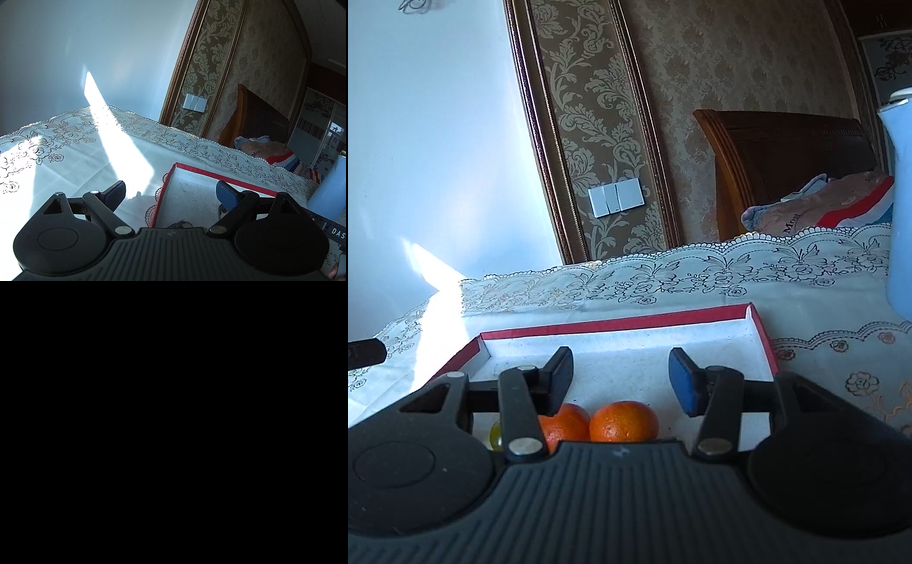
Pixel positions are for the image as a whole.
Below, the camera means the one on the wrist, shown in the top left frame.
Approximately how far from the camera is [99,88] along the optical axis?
710 millimetres

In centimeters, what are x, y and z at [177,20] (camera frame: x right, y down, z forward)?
(3.4, -66.7, 68.8)

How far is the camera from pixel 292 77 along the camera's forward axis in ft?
5.76

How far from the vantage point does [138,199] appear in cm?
25.1

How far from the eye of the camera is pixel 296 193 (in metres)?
0.44

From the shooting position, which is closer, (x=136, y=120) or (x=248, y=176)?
(x=248, y=176)

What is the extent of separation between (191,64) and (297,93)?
2.46 meters

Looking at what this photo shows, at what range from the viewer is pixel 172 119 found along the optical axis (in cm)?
93.3

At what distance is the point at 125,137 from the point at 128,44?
52.0 centimetres

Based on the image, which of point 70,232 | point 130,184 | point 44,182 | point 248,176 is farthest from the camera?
point 248,176

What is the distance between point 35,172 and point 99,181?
0.12 meters

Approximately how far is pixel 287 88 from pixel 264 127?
968 mm

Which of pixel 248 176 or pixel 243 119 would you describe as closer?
pixel 248 176

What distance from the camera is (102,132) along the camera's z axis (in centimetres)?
42.9

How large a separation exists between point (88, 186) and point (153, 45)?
0.75 meters

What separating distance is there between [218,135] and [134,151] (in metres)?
1.04

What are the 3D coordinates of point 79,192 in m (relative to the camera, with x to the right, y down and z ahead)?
(-0.141, 0.076, 0.215)

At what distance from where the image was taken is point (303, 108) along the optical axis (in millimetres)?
2641

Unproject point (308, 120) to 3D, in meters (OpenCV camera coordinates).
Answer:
(3.012, -0.510, 2.576)

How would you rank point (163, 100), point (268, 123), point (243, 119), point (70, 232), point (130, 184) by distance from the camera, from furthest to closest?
point (268, 123) → point (243, 119) → point (163, 100) → point (130, 184) → point (70, 232)

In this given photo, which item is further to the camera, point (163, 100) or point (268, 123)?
point (268, 123)

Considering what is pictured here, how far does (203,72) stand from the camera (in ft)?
2.90

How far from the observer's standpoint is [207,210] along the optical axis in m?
0.28
